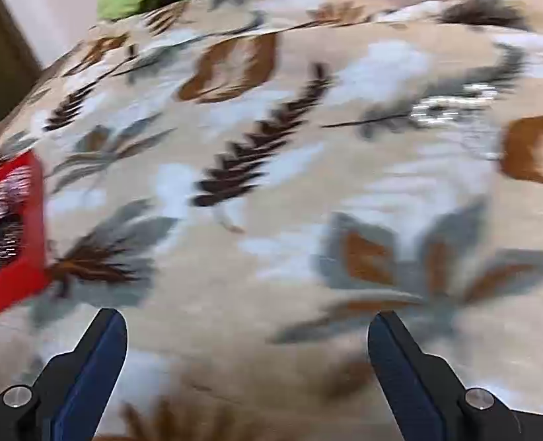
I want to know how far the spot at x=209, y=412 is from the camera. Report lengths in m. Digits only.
0.199
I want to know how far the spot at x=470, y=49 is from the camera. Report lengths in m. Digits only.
0.374
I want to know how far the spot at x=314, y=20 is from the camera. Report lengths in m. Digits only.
0.500
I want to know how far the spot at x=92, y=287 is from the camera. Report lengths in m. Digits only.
0.291
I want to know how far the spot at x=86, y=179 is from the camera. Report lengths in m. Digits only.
0.414
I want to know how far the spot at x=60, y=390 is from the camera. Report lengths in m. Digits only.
0.075
